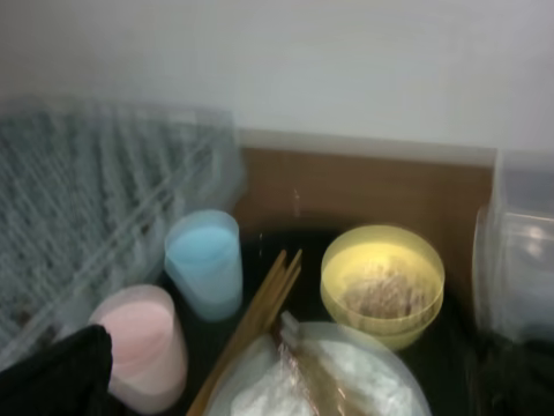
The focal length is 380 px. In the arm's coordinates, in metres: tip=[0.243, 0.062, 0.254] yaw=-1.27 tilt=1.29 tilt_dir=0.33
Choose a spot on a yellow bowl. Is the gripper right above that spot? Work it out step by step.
Yellow bowl: pixel (374, 244)
Going straight down, the gripper lands: below the picture
Error right in the picture: about 0.073 m
Error up in the picture: about 0.246 m
Picture right, in the arm's axes = (cos(yaw), sin(yaw)) = (cos(-1.27), sin(-1.27)) = (0.296, -0.955)
Picture up, in the arm's axes = (-sin(yaw), cos(yaw)) = (0.955, 0.296)
Move = error right * picture right + error up * picture up = 0.073 * (0.296, -0.955) + 0.246 * (0.955, 0.296) = (0.257, 0.003) m
Target = tip + move = (0.243, 0.062) + (0.257, 0.003) = (0.500, 0.065) m
Distance to move = sqrt(0.257^2 + 0.003^2) = 0.257 m
Lined up (within 0.02 m)? 0.257 >= 0.02, so no
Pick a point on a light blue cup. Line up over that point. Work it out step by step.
Light blue cup: pixel (202, 240)
Going straight down, the gripper lands: below the picture
Error right in the picture: about -0.118 m
Error up in the picture: about 0.243 m
Picture right, in the arm's axes = (cos(yaw), sin(yaw)) = (cos(-1.27), sin(-1.27)) = (0.296, -0.955)
Picture up, in the arm's axes = (-sin(yaw), cos(yaw)) = (0.955, 0.296)
Move = error right * picture right + error up * picture up = -0.118 * (0.296, -0.955) + 0.243 * (0.955, 0.296) = (0.197, 0.185) m
Target = tip + move = (0.243, 0.062) + (0.197, 0.185) = (0.440, 0.247) m
Distance to move = sqrt(0.197^2 + 0.185^2) = 0.270 m
Lined up already (within 0.02 m)? 0.270 >= 0.02, so no
